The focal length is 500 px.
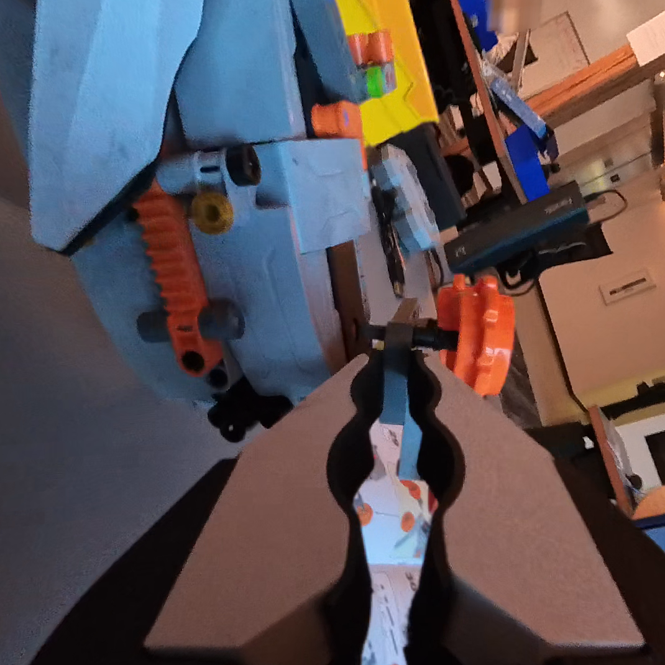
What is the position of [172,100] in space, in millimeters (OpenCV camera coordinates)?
(-31, -46, 118)

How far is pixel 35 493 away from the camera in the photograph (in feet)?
0.516

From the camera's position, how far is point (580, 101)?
3219mm

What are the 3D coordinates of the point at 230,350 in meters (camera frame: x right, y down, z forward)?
(-0.025, 0.006, 0.133)

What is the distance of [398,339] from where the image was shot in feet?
0.476

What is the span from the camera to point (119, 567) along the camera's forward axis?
7.6 cm

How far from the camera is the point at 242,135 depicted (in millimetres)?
115

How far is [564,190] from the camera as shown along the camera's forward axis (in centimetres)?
60.7

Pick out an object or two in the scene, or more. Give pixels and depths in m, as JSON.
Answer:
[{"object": "small grey connector", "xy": [394, 393], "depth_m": 0.146}, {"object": "orange wheel", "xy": [476, 335], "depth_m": 0.137}]

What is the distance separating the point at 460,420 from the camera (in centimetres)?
10.2

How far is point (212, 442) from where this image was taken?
22.0 centimetres
